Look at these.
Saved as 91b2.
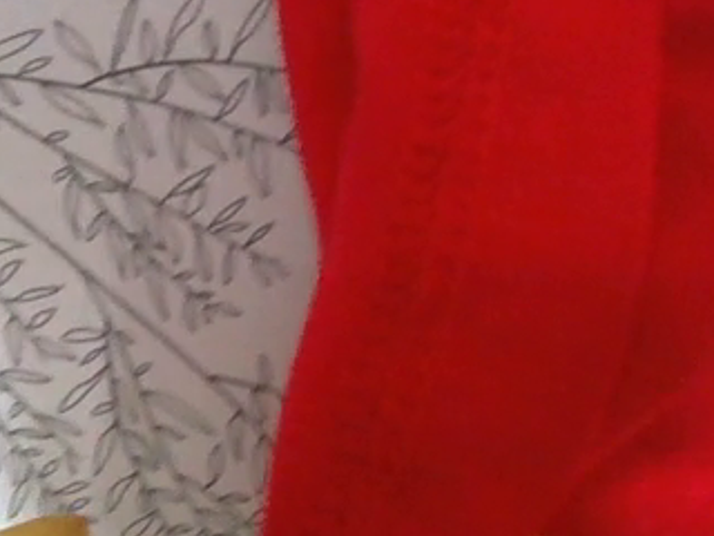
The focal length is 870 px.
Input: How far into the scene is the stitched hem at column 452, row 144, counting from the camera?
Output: 75 mm.
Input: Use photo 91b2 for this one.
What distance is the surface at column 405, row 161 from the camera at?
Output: 75 mm.
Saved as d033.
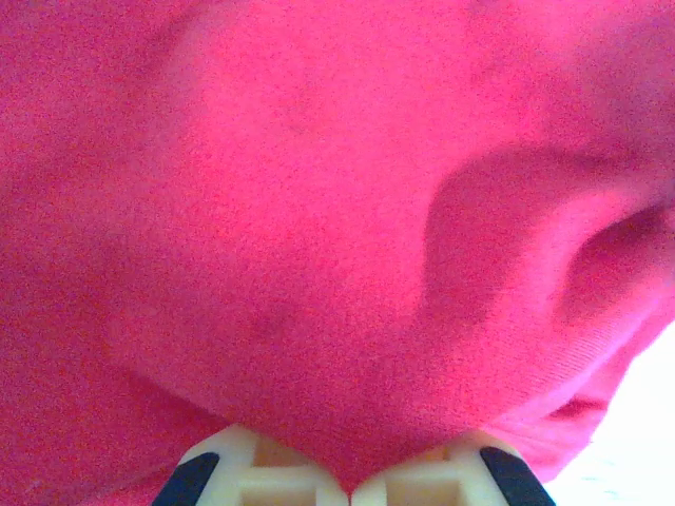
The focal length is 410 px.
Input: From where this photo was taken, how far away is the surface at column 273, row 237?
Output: 121 mm.
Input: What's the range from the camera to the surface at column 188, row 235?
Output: 122 mm.
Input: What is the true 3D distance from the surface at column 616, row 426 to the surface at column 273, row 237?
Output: 201 mm.
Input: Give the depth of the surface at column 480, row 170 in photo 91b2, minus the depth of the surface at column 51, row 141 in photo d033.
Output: -63 mm.
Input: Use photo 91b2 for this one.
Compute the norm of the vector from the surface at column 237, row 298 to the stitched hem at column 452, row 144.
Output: 40 mm.
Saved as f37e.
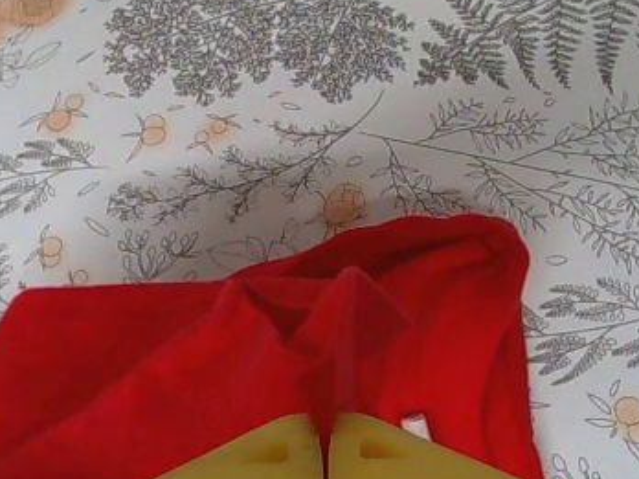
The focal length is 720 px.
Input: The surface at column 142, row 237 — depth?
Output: 311 mm.
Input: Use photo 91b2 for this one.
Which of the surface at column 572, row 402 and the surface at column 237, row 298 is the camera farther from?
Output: The surface at column 237, row 298.
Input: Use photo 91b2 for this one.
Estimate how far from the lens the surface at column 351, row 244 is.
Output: 76 mm.
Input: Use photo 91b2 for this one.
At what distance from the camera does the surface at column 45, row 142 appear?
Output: 102 mm.
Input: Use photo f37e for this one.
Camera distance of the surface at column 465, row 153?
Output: 302 mm.
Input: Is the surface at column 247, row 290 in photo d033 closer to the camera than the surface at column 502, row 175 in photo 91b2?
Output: No.
